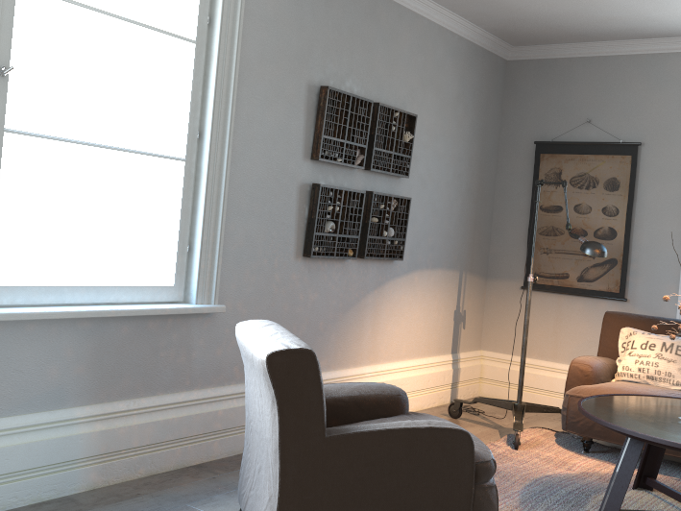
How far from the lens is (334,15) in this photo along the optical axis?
4.80 meters

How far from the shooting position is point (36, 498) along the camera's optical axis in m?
3.38

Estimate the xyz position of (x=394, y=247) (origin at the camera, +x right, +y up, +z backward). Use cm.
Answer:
(34, 5, -546)

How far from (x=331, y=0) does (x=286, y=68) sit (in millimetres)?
573

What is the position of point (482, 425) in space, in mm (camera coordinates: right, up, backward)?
(930, -1117, -5656)

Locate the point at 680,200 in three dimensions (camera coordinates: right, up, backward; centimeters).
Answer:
(236, 38, -599)

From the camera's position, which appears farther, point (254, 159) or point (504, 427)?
point (504, 427)

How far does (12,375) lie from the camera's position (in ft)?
10.8

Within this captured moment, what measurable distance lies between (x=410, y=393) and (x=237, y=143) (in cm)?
241

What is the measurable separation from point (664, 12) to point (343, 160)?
2.30 meters

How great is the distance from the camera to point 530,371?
6537 mm

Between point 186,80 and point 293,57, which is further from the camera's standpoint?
point 293,57

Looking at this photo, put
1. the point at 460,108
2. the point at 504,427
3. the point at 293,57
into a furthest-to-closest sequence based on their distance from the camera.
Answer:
the point at 460,108 > the point at 504,427 > the point at 293,57

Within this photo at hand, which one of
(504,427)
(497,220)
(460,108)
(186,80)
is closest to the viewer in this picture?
(186,80)

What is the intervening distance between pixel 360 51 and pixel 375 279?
1.42 m

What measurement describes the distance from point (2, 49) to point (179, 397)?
1.77m

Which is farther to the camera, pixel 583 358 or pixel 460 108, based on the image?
pixel 460 108

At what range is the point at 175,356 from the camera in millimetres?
4006

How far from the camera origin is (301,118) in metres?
4.63

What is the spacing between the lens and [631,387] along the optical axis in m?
5.00

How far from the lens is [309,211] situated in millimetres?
4737

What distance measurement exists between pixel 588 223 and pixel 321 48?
265cm

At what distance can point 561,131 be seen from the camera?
6.47m
